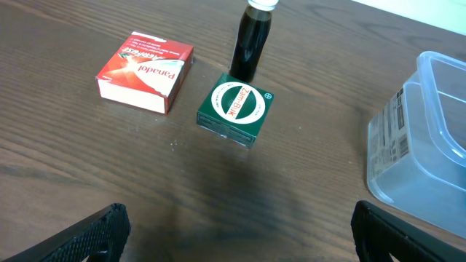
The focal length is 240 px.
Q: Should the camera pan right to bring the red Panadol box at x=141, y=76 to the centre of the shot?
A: no
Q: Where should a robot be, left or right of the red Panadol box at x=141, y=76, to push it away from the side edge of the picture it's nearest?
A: left
